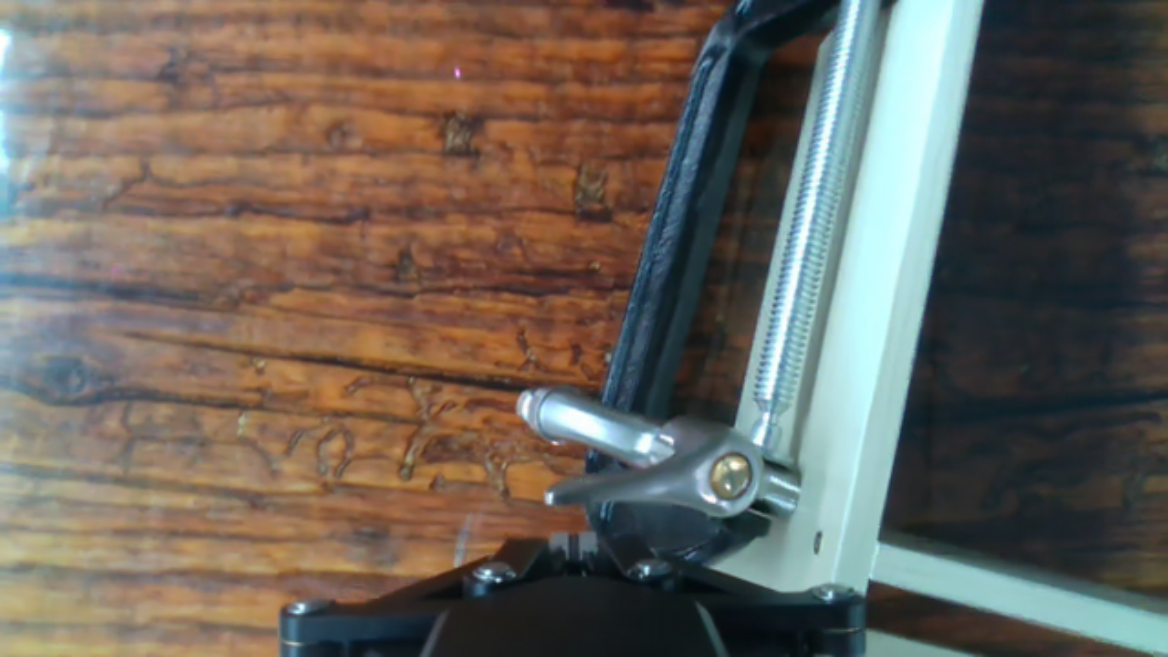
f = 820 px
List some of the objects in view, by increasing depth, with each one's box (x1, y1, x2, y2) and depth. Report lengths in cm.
1. white metal frame: [719, 0, 1168, 653]; 27.9 cm
2. black metal clamp: [588, 0, 838, 562]; 40.6 cm

